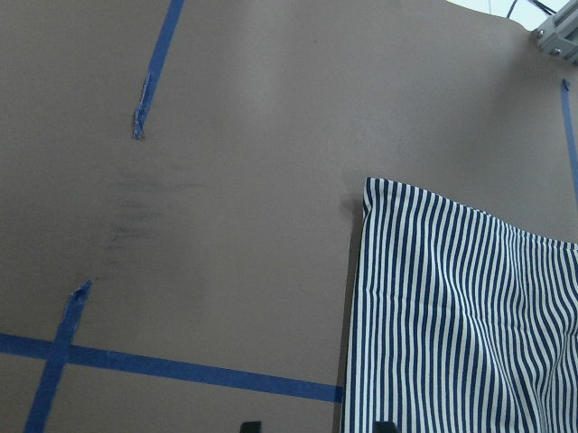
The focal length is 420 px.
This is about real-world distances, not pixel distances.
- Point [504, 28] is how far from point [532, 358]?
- Approx. 347 millimeters.
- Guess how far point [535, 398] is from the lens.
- Approx. 305 millimeters.
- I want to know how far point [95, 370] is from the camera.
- Approx. 240 millimeters.
